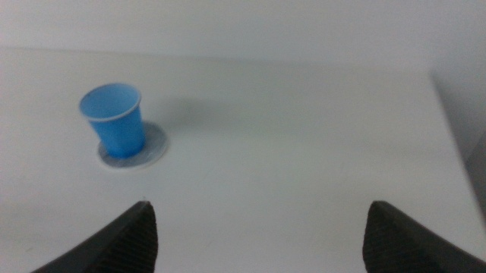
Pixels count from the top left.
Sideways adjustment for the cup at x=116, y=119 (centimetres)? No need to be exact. 15 centimetres to the left
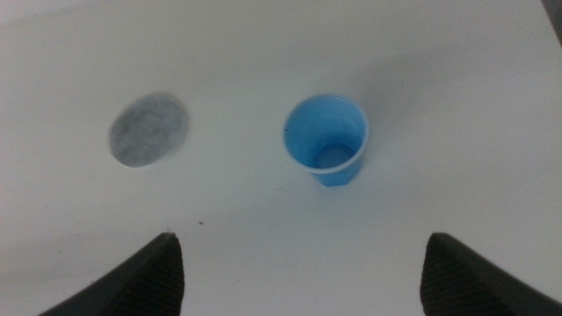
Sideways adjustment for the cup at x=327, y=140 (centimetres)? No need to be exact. 4 centimetres to the right
